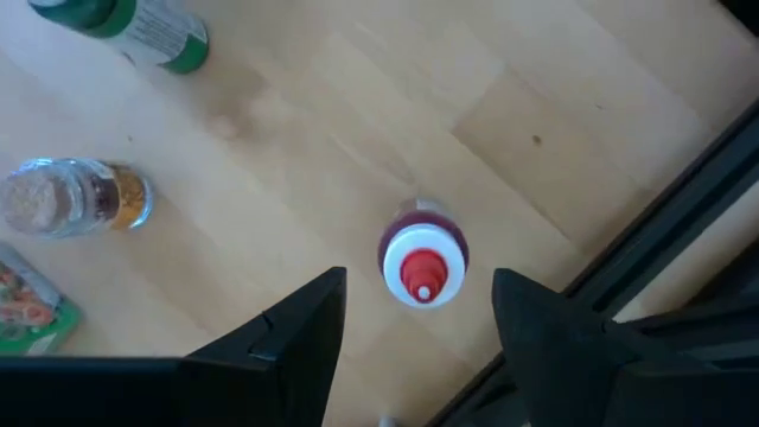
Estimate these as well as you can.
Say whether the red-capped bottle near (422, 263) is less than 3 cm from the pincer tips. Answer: yep
